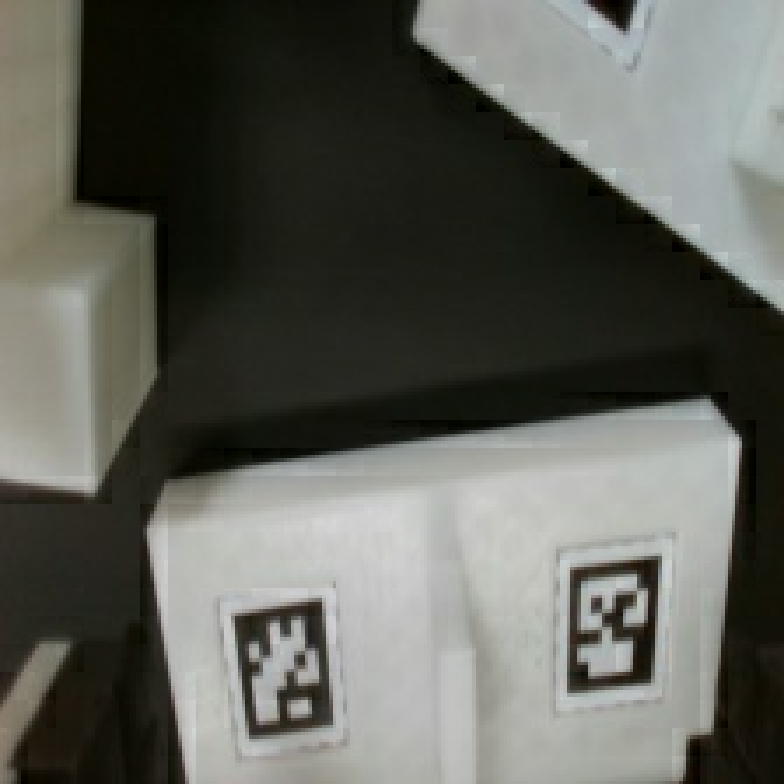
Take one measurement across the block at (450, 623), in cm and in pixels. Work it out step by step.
Actual size ~ 12.5 cm
Opposite edges: (169, 663), (727, 585)
Size in the image = sqrt((727 - 169)**2 + (663 - 585)**2) = 563 px
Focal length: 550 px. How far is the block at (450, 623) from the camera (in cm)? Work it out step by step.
Depth = focal length * actual size / size in the image = 550 * 12.5 / 563 = 12.2 cm
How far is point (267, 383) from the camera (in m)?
0.12
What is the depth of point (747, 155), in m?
0.10
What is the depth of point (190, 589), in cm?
12.1
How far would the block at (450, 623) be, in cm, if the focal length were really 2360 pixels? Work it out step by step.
Depth = focal length * actual size / size in the image = 2360 * 12.5 / 563 = 52.4 cm
